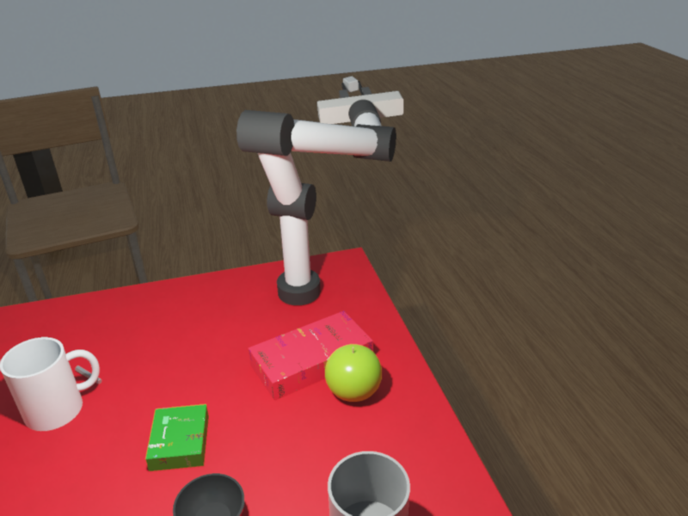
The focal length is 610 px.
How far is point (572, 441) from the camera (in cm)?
192.4
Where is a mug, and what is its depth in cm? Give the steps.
Position in the image: (46, 388)
Edges: (36, 338), (72, 418)
Apparent size = √((72 - 36)² + (418 - 338)²) = 88 px
Actual size ≈ 12.6 cm
Depth = focal length × actual size / apparent size = 610 × 12.6 / 88 = 87.3 cm
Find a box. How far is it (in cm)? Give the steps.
Position in the image: (304, 353)
Edges: (258, 375), (362, 330)
Apparent size = √((362 - 258)² + (375 - 330)²) = 113 px
Actual size ≈ 17.8 cm
Depth = focal length × actual size / apparent size = 610 × 17.8 / 113 = 96.1 cm
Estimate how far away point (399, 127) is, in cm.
414.3
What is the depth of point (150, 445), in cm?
81.0
